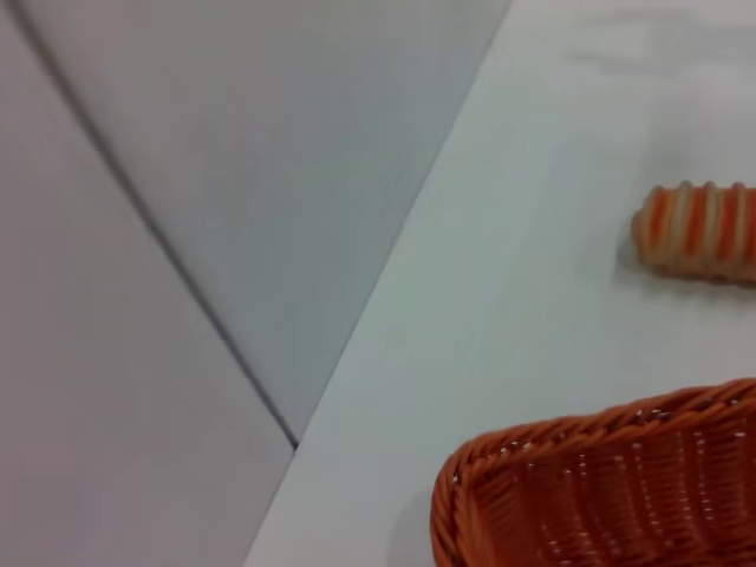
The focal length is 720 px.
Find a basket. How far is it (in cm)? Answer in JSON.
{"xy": [614, 497], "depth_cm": 33.7}
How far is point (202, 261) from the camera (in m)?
0.315
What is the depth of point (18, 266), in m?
0.229
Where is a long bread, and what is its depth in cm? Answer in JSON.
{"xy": [699, 232], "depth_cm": 42.3}
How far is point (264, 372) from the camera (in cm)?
38.0
